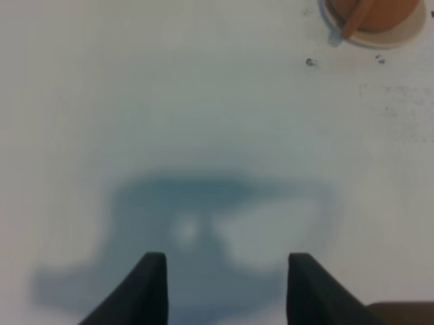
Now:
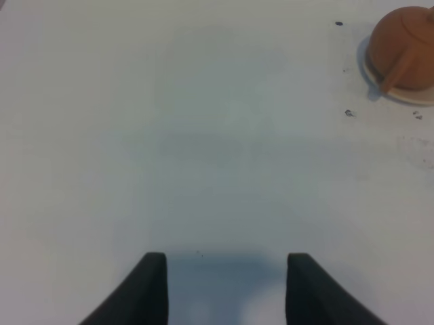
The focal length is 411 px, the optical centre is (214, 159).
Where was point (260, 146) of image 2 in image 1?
[220, 107]
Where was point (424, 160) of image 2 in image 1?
[386, 108]
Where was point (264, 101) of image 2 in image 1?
[222, 55]
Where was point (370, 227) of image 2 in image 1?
[334, 183]
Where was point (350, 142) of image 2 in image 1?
[312, 95]
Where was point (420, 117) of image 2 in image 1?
[383, 61]
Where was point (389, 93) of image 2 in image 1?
[351, 38]
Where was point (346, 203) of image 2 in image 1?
[310, 161]
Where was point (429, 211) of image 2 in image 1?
[391, 162]
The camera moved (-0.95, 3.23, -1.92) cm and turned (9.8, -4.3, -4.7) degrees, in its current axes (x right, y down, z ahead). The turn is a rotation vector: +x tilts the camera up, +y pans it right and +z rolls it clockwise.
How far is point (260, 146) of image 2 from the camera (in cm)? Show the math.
Match in image 1: (220, 107)
Lens distortion: small
Corrected for the turn = (220, 107) rotated by (-9.8, 4.3, 4.7) degrees = (252, 179)
Shift in y = 179 - 146 = 33 px
Pixels from centre = 179 - 159 = 20 px
Depth = (focal length · move down - pixels from centre · move ahead) / shift = (411 · 3.23 - 20 · (-1.92)) / 33 = (1327.53 - (-38.4)) / 33 = 1365.93 / 33 = 41.4 cm
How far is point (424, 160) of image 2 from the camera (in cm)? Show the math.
Match in image 1: (386, 108)
Lens distortion: small
Corrected for the turn = (386, 108) rotated by (-9.8, 4.3, 4.7) degrees = (424, 194)
Shift in y = 194 - 160 = 34 px
Pixels from centre = 194 - 159 = 35 px
Depth = (focal length · move down - pixels from centre · move ahead) / shift = (411 · 3.23 - 35 · (-1.92)) / 34 = (1327.53 - (-67.2)) / 34 = 1394.73 / 34 = 41.0 cm
